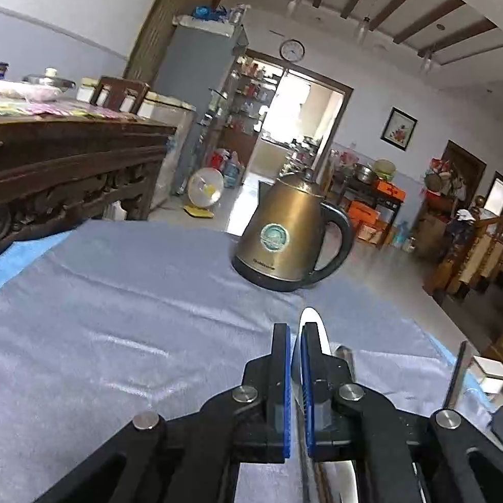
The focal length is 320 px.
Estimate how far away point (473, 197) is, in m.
4.918
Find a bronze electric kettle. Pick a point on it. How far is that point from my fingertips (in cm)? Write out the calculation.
Where the fingertips would meet: pixel (289, 332), depth: about 13.1 cm
Bronze electric kettle: pixel (280, 244), depth: about 57.3 cm
Ahead = object depth - fingertip depth = 57.3 - 13.1 = 44.2 cm
Right of the fingertips: about -1.7 cm
Down from the fingertips: about -4.6 cm
Total distance = sqrt(ahead^2 + right^2 + down^2) = sqrt(44.2^2 + (-1.7)^2 + (-4.6)^2) = 44.5 cm
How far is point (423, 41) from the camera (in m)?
3.081
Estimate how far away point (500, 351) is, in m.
1.922
